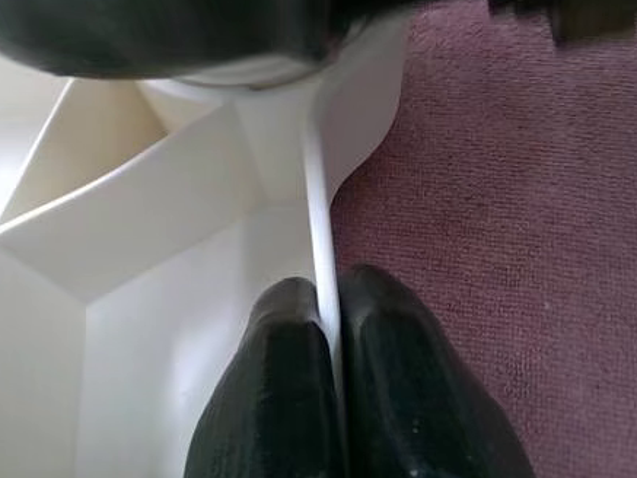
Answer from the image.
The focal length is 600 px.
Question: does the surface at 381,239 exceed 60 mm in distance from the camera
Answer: Yes

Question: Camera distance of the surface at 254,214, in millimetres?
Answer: Estimated at 150 mm.

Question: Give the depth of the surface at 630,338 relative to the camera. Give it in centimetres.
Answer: The depth is 12.5 cm.

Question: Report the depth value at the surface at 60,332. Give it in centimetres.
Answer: I'd say 13.8 cm.

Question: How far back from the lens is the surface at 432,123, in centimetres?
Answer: Looks like 15.3 cm.

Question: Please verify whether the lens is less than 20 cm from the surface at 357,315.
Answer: Yes

